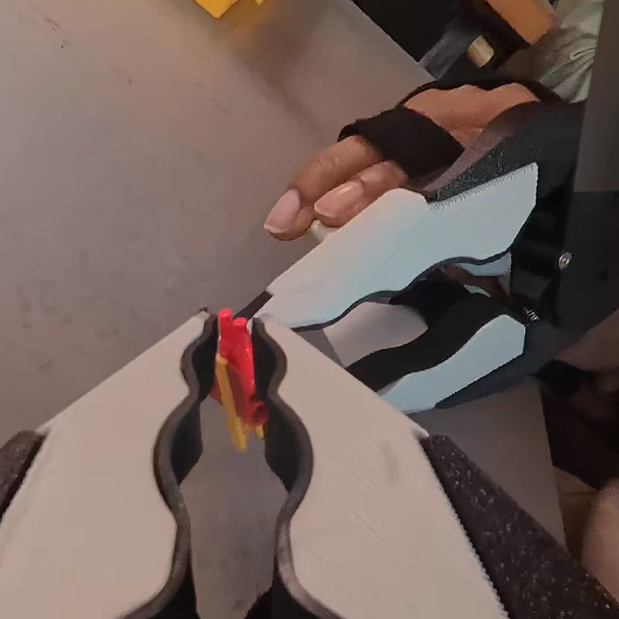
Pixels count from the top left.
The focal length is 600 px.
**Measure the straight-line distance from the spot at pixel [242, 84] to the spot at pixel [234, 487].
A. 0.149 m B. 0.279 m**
B

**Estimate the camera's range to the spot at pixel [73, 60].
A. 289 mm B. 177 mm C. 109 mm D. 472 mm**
A

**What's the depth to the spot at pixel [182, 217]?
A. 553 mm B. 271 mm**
B

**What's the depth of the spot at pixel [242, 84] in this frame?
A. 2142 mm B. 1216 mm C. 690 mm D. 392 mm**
D

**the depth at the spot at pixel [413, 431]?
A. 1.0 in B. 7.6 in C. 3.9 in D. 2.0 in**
C

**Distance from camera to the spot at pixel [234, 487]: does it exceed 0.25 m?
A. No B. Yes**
A

